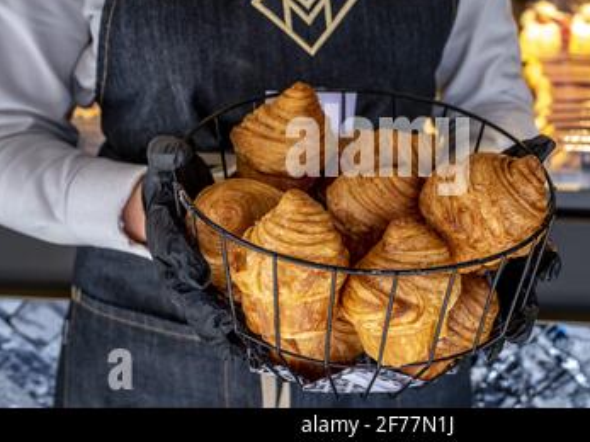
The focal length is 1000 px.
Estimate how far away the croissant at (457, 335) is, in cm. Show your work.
Endpoints: (486, 279), (419, 379)
Real span ≈ 11.1 cm
Span in the image = √((486 - 419)² + (379 - 279)²) = 120 px
Distance = focal length × real span / span in the image = 1000 × 11.1 / 120 = 92.5 cm
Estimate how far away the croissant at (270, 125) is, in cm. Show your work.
Endpoints: (300, 82), (301, 189)
Real span ≈ 11.1 cm
Span in the image = √((301 - 300)² + (189 - 82)²) = 107 px
Distance = focal length × real span / span in the image = 1000 × 11.1 / 107 = 103.7 cm
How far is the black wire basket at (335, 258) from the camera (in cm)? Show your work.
Endpoints: (176, 196), (552, 196)
Real span ≈ 34.2 cm
Span in the image = 552 - 176 = 376 px
Distance = focal length × real span / span in the image = 1000 × 34.2 / 376 = 91.0 cm
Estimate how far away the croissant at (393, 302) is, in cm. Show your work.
Endpoints: (442, 239), (364, 352)
Real span ≈ 11.9 cm
Span in the image = √((442 - 364)² + (352 - 239)²) = 137 px
Distance = focal length × real span / span in the image = 1000 × 11.9 / 137 = 86.9 cm
